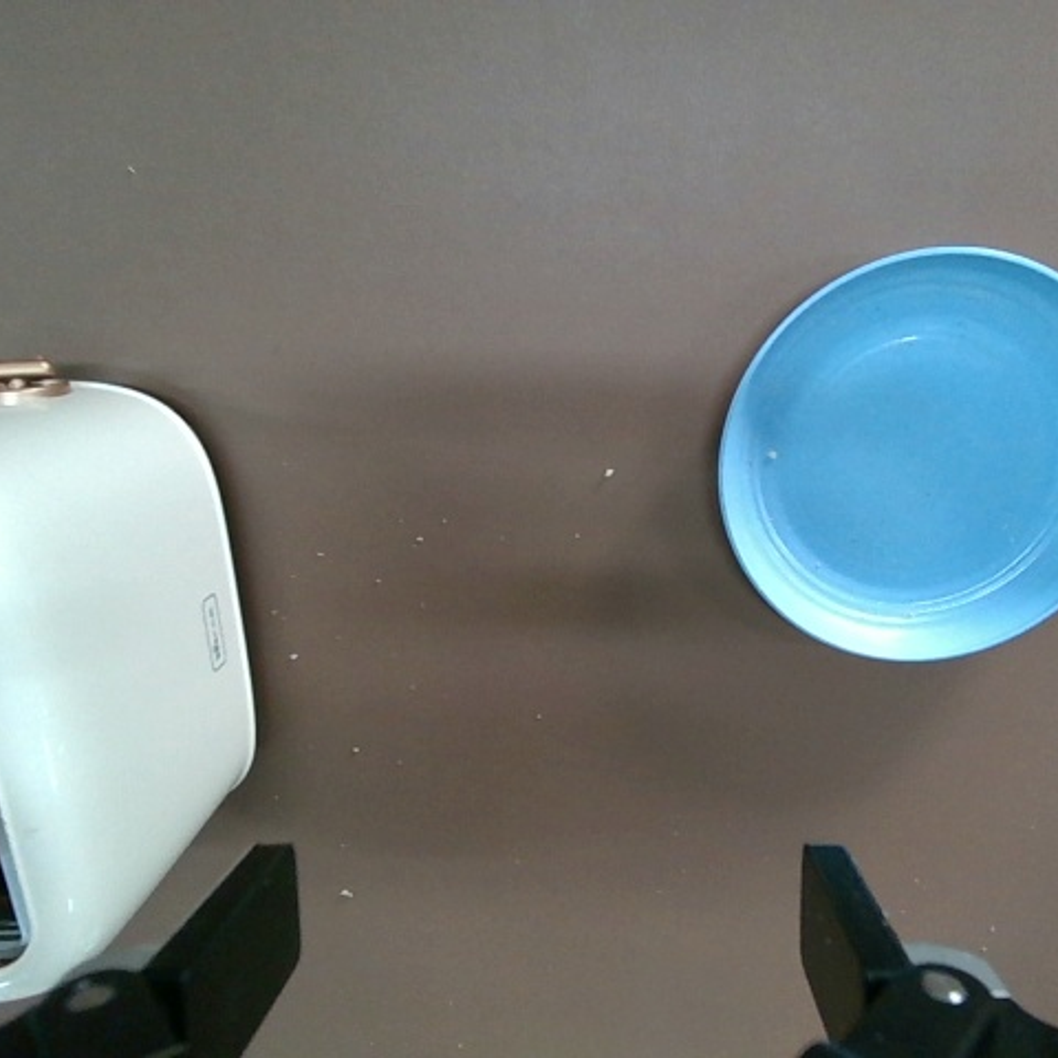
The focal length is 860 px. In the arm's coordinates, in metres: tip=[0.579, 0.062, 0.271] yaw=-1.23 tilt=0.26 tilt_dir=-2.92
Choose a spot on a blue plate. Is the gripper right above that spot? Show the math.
Blue plate: pixel (935, 457)
Where the gripper would land: (602, 471)
Gap right in the image ≈ 0.162 m
Gap up in the image ≈ 0.006 m
Image right, in the arm's axes = (cos(yaw), sin(yaw)) = (cos(-1.23), sin(-1.23)) = (0.334, -0.942)
Image up, in the arm's axes = (-sin(yaw), cos(yaw)) = (0.942, 0.334)
Move = gap right · image right + gap up · image up = 0.162 · (0.334, -0.942) + 0.006 · (0.942, 0.334) = (0.060, -0.151) m
Goal = tip + move = (0.579, 0.062) + (0.060, -0.151) = (0.639, -0.089) m
Distance to move = √(0.060² + (-0.151)²) = 0.162 m
Lined up (within 0.02 m)? 0.162 ≥ 0.02, so no
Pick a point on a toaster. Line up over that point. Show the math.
Toaster: pixel (73, 682)
Where the gripper would land: (602, 471)
Gap right in the image ≈ -0.189 m
Gap up in the image ≈ -0.036 m
Image right, in the arm's axes = (cos(yaw), sin(yaw)) = (cos(-1.23), sin(-1.23)) = (0.334, -0.942)
Image up, in the arm's axes = (-sin(yaw), cos(yaw)) = (0.942, 0.334)
Move = gap right · image right + gap up · image up = -0.189 · (0.334, -0.942) + (-0.036) · (0.942, 0.334) = (-0.097, 0.166) m
Goal = tip + move = (0.579, 0.062) + (-0.097, 0.166) = (0.482, 0.228) m
Distance to move = √((-0.097)² + 0.166²) = 0.192 m
Lined up already (within 0.02 m)? 0.192 ≥ 0.02, so no
